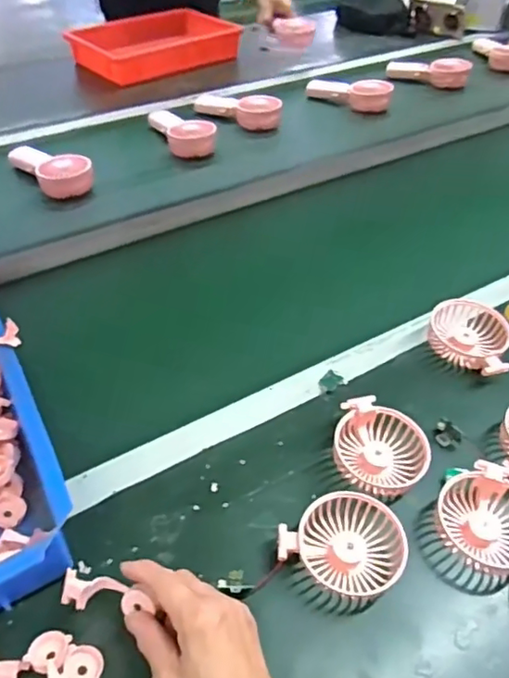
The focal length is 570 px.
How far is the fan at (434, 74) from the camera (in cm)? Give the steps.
Edge pixels: (385, 73), (470, 73)
Real size ≈ 19.4 cm
Size in pixels = 470 − 385 = 85 px
Distance from the camera = focal length × real size / size in pixels = 570 × 19.4 / 85 = 130.1 cm
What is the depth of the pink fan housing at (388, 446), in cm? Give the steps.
Edge pixels: (372, 395), (373, 496)
Real size ≈ 9.9 cm
Size in pixels = √((373 − 372)² + (496 − 395)²) = 101 px
Distance from the camera = focal length × real size / size in pixels = 570 × 9.9 / 101 = 55.9 cm
